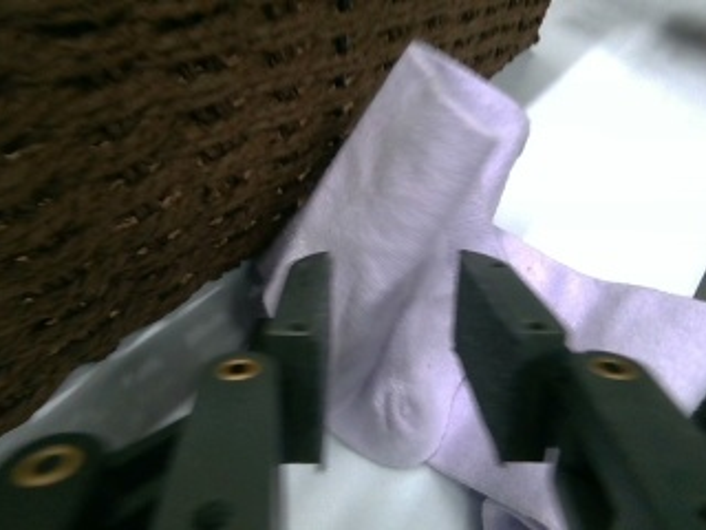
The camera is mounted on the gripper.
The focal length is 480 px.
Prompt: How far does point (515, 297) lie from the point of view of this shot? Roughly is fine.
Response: 9 centimetres

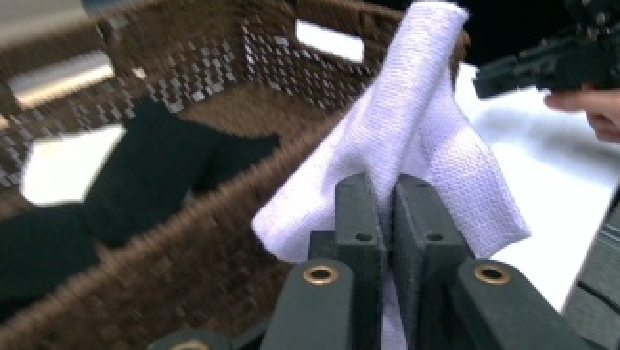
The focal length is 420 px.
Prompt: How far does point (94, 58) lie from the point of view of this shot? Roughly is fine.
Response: 36 centimetres

